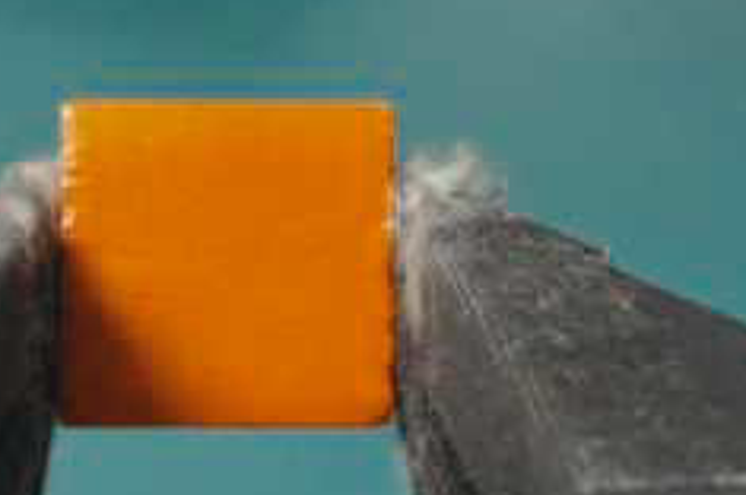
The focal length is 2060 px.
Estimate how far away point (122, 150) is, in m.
0.156
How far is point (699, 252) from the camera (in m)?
0.338
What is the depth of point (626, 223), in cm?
33.9
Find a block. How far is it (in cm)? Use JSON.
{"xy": [223, 258], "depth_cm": 15.7}
